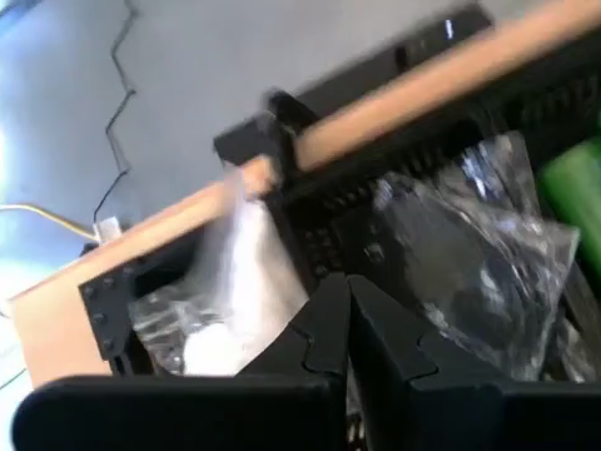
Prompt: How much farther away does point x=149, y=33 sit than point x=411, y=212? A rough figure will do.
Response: 1.16 meters

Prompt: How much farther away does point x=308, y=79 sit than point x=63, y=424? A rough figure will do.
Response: 1.13 meters

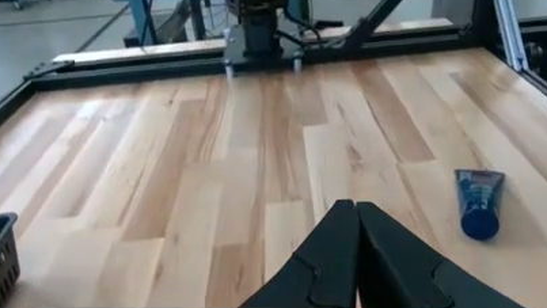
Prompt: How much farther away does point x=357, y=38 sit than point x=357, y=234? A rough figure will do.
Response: 0.60 meters

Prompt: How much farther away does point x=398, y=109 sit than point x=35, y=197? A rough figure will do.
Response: 0.07 meters

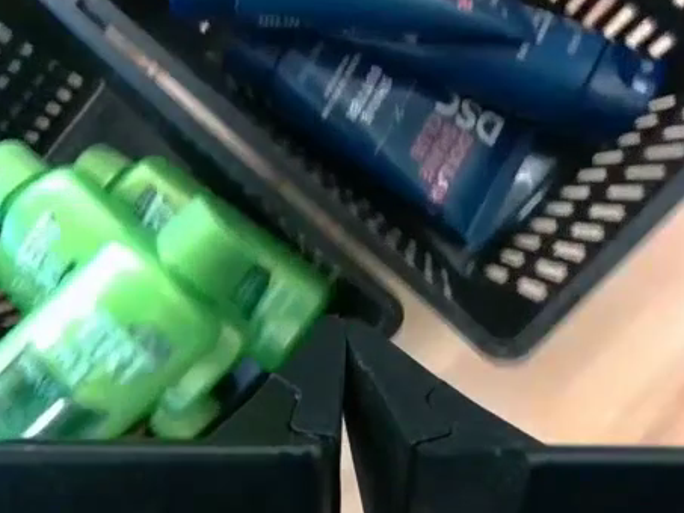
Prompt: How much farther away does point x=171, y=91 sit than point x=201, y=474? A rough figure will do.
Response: 0.09 meters

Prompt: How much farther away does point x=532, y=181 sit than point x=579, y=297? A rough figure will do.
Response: 0.05 meters

